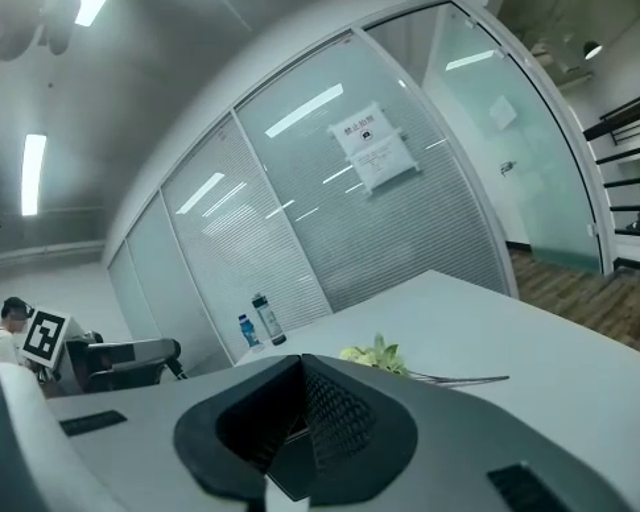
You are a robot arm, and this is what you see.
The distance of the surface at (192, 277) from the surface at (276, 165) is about 1.26 m.
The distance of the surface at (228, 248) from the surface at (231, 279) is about 0.25 m.
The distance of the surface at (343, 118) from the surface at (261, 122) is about 0.60 m.
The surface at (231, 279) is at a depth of 1.49 m.
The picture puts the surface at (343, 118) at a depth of 1.11 m.
